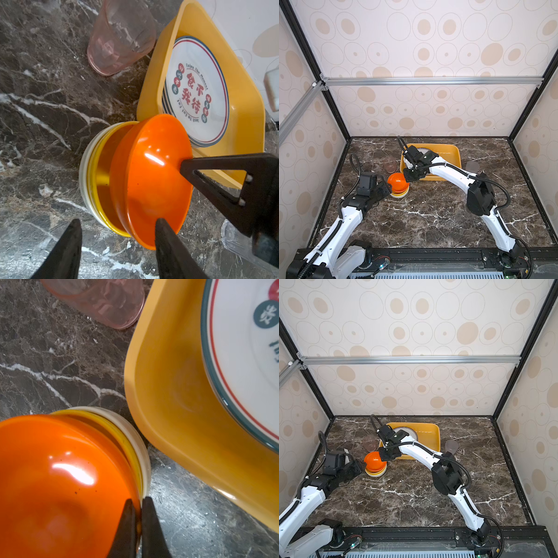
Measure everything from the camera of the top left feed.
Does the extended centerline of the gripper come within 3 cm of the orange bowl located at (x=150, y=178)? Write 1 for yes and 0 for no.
0
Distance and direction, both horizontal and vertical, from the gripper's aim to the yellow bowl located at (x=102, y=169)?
left 1.3 cm, then up 0.3 cm
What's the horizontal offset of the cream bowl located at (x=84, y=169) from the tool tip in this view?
left 3.1 cm
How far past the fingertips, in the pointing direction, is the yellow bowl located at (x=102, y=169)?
about 5.3 cm
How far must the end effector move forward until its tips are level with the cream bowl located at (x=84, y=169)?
about 6.3 cm
